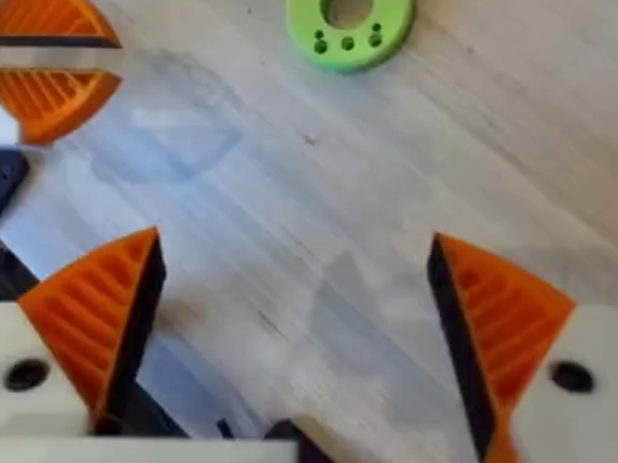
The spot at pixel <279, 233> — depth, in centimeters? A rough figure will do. 43
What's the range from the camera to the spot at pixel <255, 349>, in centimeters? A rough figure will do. 44
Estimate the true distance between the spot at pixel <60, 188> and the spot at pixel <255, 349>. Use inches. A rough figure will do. 9
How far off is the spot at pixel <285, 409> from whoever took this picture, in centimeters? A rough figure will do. 43
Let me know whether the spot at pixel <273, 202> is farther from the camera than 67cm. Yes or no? No.
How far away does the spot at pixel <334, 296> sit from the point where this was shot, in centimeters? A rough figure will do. 42
